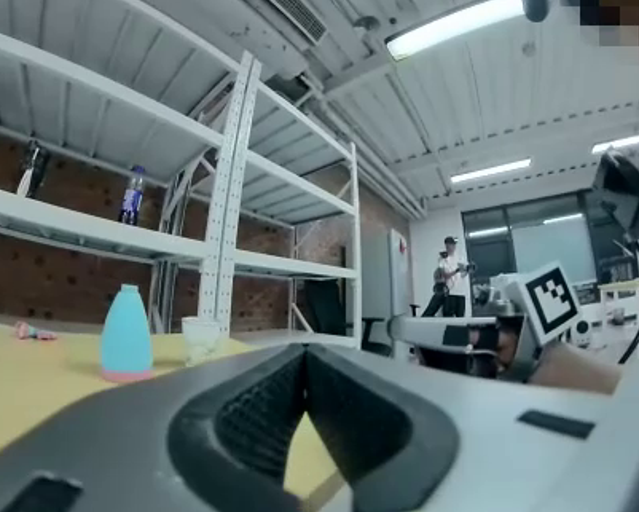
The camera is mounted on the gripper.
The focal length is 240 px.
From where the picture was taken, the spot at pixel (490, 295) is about 0.25 m away.
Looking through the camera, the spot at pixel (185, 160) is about 0.92 m away.
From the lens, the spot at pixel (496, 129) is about 2.45 m away.
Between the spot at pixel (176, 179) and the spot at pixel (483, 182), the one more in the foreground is the spot at pixel (176, 179).
